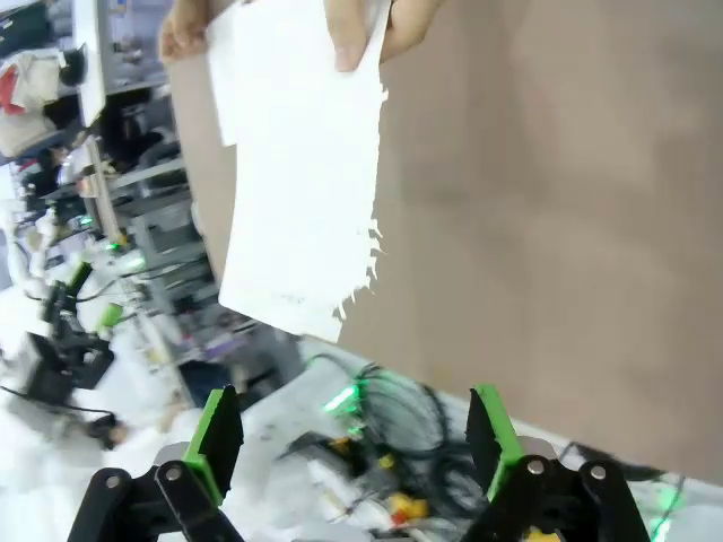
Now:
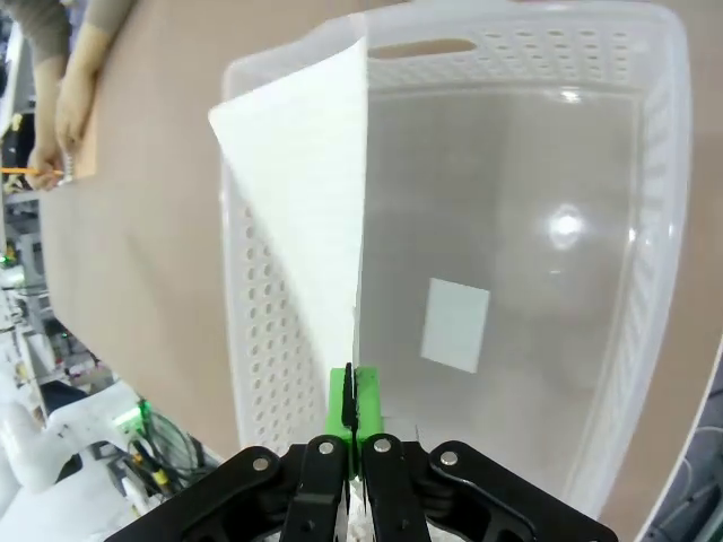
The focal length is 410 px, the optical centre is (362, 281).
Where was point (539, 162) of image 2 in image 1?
out of view
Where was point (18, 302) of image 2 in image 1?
[138, 286]
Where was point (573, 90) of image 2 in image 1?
out of view
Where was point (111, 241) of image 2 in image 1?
[390, 198]
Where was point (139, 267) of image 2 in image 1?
[471, 228]
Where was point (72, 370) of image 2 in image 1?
[209, 346]
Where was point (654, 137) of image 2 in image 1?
out of view
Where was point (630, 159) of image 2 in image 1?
out of view
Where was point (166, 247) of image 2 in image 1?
[549, 200]
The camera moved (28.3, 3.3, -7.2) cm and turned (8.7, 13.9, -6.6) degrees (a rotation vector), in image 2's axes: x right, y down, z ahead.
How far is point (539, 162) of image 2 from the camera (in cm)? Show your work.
Same point in image 1: out of view, so can't triangulate
Depth ≈ 18.6 cm
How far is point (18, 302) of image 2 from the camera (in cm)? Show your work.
Same point in image 1: (138, 286)
Lens distortion: too large to triangulate
Depth ≈ 201.2 cm
